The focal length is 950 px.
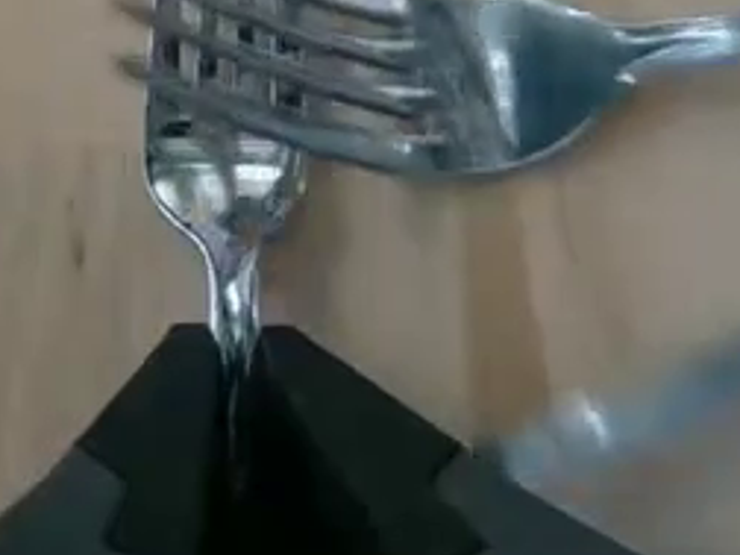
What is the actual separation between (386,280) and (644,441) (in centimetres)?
3.3

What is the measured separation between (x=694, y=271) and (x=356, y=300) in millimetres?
42

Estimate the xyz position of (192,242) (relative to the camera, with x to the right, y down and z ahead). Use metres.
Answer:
(-0.022, -0.004, 0.118)

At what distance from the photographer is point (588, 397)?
12.0cm

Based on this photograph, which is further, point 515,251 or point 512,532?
point 515,251

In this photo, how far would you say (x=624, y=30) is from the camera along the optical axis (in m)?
0.131

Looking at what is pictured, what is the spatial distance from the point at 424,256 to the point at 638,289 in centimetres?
2.6

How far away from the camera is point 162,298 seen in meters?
0.116

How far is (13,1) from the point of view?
0.125m

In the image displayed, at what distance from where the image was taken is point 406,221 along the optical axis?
122 millimetres

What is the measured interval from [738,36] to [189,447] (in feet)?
0.318

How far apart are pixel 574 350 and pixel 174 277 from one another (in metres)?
0.048

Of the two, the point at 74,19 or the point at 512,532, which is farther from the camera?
the point at 74,19

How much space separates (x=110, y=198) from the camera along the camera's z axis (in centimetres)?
11.9

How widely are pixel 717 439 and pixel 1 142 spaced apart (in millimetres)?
95

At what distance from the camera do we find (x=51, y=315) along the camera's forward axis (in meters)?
0.114

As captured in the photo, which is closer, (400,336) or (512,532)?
(512,532)

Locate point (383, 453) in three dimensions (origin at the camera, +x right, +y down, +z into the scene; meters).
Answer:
(0.001, 0.013, 0.075)

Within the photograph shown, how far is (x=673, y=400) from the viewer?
0.119 m

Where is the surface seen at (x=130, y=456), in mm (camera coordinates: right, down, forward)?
(-18, 13, 70)

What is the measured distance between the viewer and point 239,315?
114mm
